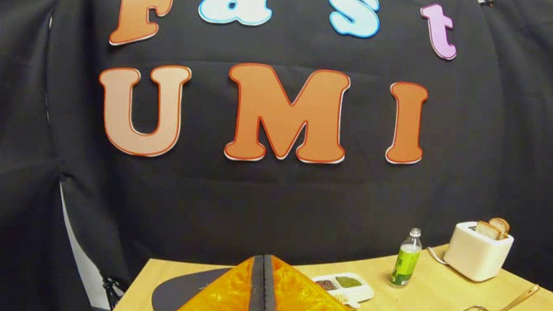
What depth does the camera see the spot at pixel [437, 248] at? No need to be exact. 74 cm.
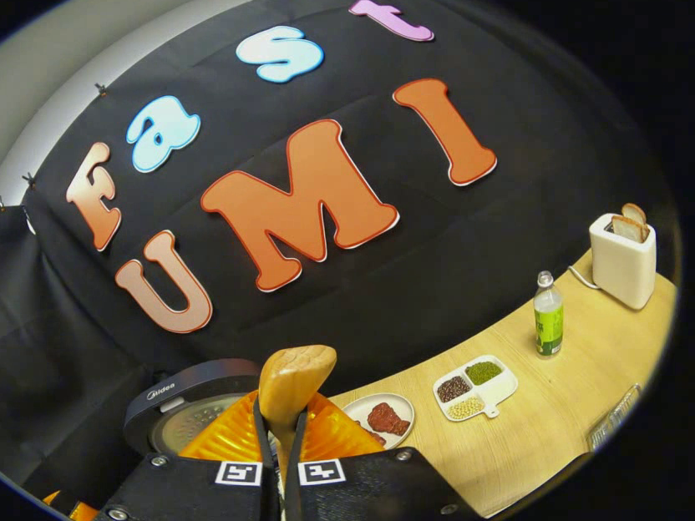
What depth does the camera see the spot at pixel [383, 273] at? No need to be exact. 60 cm.
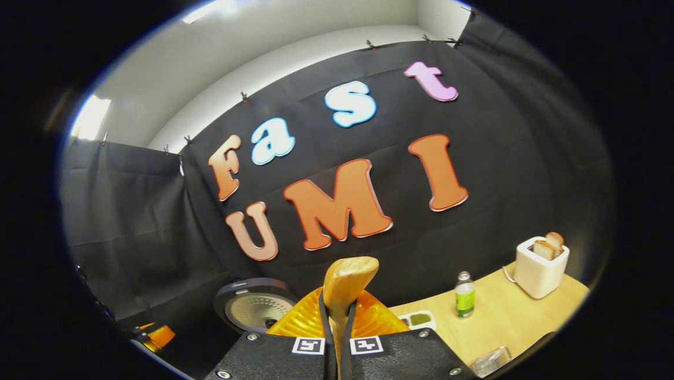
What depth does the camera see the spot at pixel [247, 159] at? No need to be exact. 80 cm.
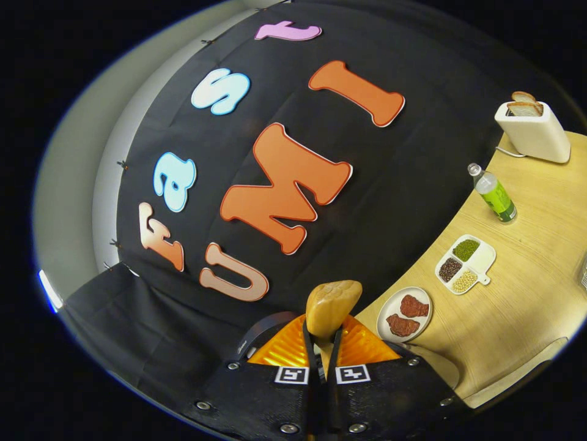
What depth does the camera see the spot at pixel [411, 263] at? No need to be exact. 60 cm.
